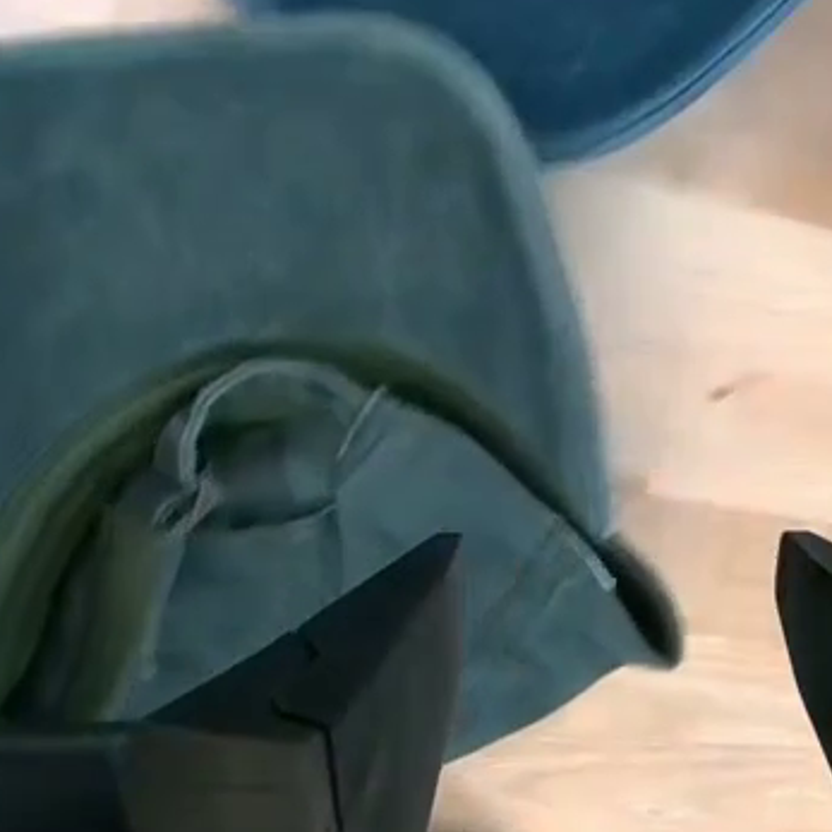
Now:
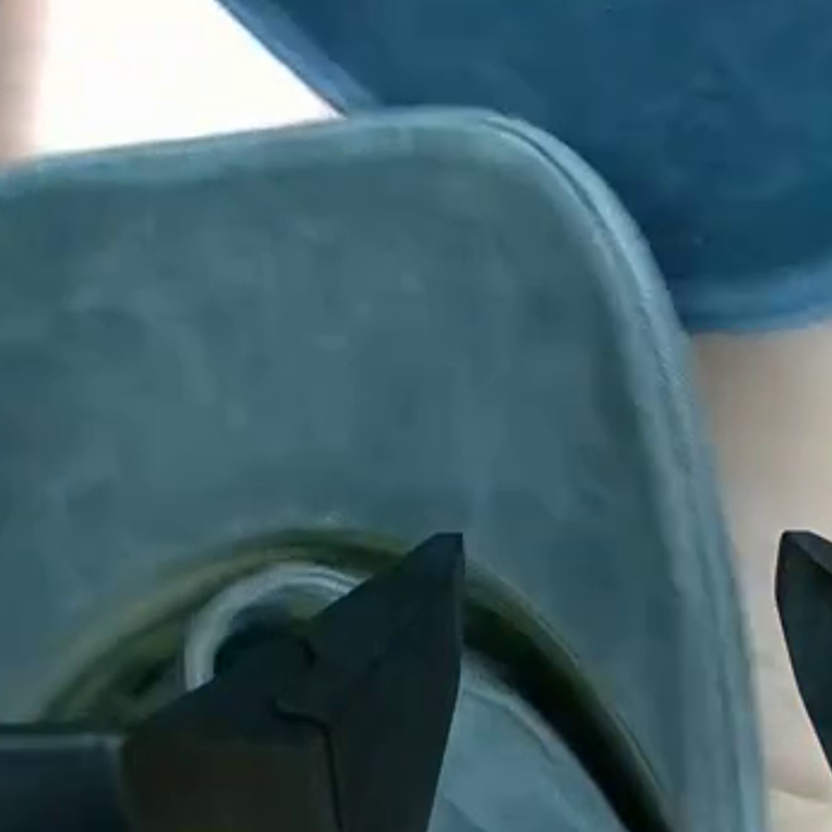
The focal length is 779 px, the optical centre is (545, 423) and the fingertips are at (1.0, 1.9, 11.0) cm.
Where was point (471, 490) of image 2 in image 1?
[382, 301]
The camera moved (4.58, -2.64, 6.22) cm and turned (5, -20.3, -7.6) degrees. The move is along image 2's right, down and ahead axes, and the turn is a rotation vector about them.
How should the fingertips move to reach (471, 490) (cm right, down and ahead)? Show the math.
Match in image 1: (382, 301)
Lens distortion: small
Without the rotation = (382, 301) rotated by (-5, 20.3, 7.6) degrees = (674, 369)
Shift in x = 674 - 471 = 203 px
Pixels from centre = 674 - 545 = 129 px
Depth = (focal length * move right - pixels from centre * move ahead) / shift = (779 * 4.58 - 129 * 6.22) / 203 = (3567.82 - 802.38) / 203 = 2765.44 / 203 = 13.6 cm
Right of the camera = (x - centre x) * depth / focal length = (471 - 545) * 13.6 / 779 = -1.3 cm
Down from the camera = (y - centre y) * depth / focal length = (490 - 423) * 13.6 / 779 = 1.2 cm
From the fingertips = (right, down, depth) - fingertips = (-1.3, 1.2, 13.6) - (1.0, 1.9, 11.0) = (-2.3, -0.7, 2.6) cm
If I closed now, would that point be between the fingertips? no
